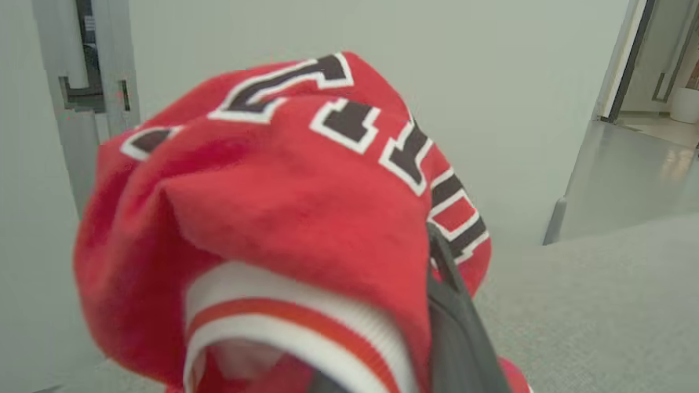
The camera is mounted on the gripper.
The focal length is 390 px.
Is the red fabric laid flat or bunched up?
Bunched up
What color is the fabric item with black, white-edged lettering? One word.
Red
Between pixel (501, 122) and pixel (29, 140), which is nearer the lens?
pixel (29, 140)
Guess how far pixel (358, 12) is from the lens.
roughly 21.4in
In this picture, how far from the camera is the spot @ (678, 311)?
roughly 13.5in
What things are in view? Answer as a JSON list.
["red garment with lettering", "striped ribbed band", "dark gripper", "pale wall", "grey floor", "doorway"]
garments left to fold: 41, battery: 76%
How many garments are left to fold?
There are 41 garments left to fold.
